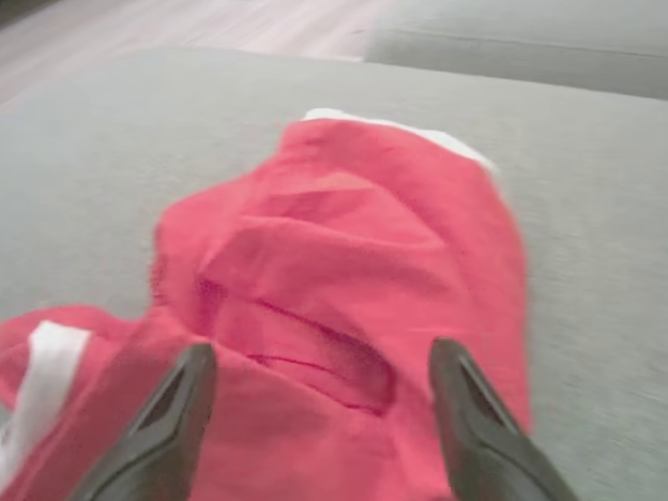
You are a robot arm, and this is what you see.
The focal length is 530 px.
real distance the point at (420, 317) to the garment @ (336, 316) ... 2.8 cm
depth to the garment @ (336, 316) ... 17.7 cm
camera-nearest of the point at (214, 167) and the point at (612, 251) ... the point at (612, 251)
the point at (372, 186) → the point at (306, 375) length ... 7.6 cm
the point at (142, 242) depth (from camera) ... 31.2 cm
real distance the point at (142, 242) to the point at (214, 167) ... 7.6 cm
Distance (the point at (97, 282), the point at (612, 251)) ... 26.9 cm
